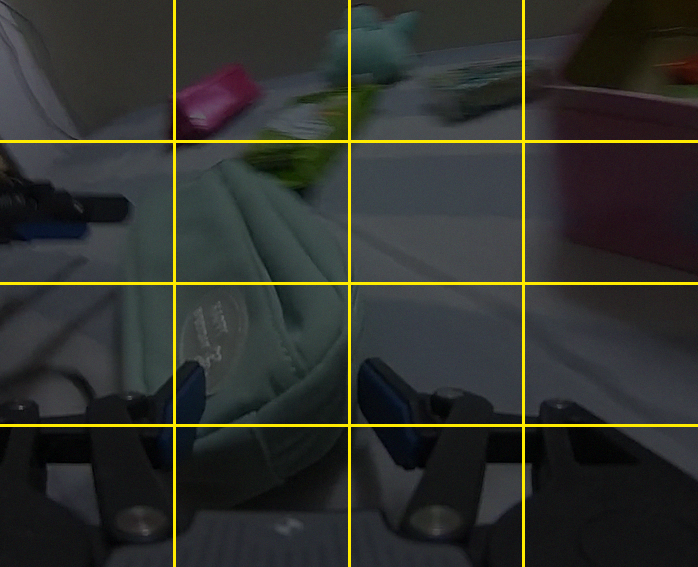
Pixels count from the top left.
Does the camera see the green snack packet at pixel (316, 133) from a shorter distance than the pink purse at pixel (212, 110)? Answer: yes
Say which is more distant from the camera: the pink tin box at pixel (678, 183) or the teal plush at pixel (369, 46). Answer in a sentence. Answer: I think the teal plush.
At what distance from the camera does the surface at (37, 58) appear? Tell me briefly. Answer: Looks like 76.2 centimeters.
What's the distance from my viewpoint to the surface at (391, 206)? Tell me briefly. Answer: Depth: 31.2 centimeters.
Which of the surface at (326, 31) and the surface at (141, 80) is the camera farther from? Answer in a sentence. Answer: I think the surface at (141, 80).
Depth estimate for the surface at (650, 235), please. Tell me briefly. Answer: Close to 19.1 centimeters.
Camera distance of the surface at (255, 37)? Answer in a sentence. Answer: It's roughly 57.2 centimeters from the lens.
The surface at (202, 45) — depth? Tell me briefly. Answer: Estimated at 61.3 centimeters.
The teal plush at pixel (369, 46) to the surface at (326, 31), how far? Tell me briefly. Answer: About 12.9 centimeters, straight-line.
